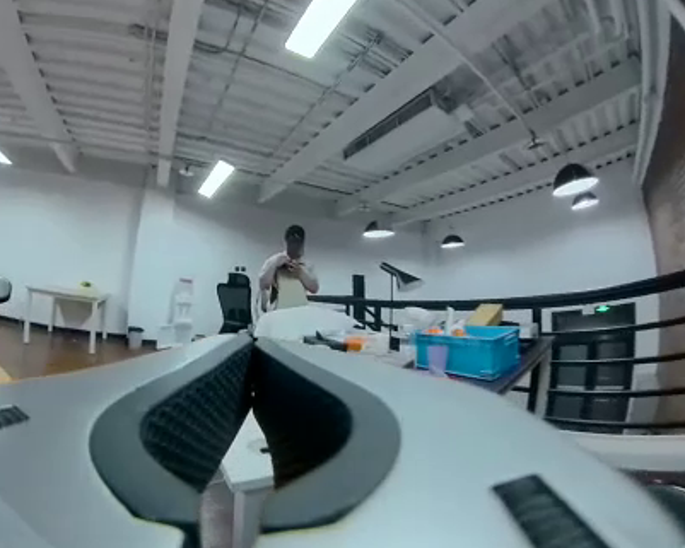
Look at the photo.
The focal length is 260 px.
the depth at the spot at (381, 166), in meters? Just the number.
3.50
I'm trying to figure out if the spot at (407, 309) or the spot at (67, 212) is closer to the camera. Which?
spot at (407, 309)
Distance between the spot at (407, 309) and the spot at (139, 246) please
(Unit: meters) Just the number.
3.71
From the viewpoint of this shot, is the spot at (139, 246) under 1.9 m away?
No.
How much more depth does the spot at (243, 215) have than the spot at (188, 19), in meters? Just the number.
3.33
